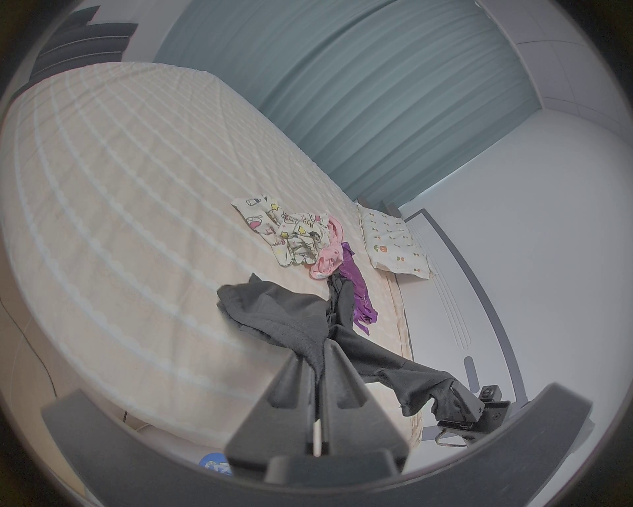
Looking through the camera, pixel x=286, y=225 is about 45 cm away.
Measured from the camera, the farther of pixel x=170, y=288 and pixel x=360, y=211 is pixel x=360, y=211.
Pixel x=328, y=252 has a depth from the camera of 49 cm.
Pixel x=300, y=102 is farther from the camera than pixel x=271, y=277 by 78 cm.
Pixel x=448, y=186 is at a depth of 124 cm.
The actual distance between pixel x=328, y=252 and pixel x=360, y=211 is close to 92 cm.
